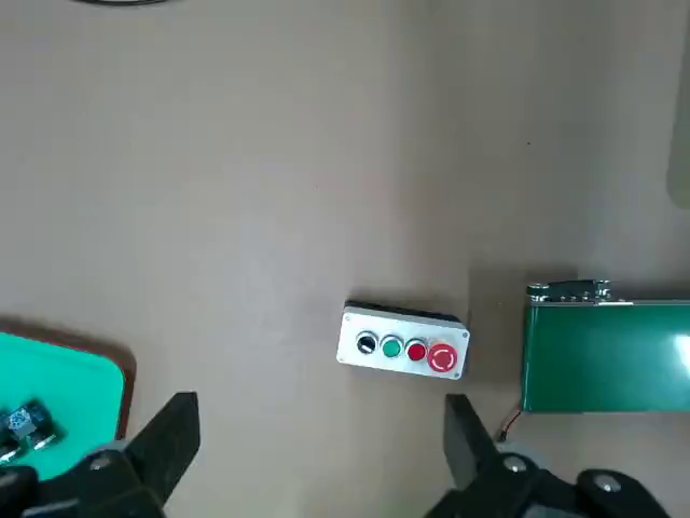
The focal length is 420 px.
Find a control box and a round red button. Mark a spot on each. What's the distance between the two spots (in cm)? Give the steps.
Control box: at (382, 337), depth ≈ 55.5 cm
Round red button: at (442, 358), depth ≈ 53.8 cm
Gap in the image plane ≈ 8.0 cm
Depth gap = 55.5 - 53.8 = 1.7 cm
Distance = √(gap in the image plane² + depth gap²) = √(8.0² + 1.7²) = 8.2 cm
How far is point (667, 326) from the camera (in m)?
0.551
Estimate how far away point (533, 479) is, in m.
0.091
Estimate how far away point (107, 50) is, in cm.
56.2
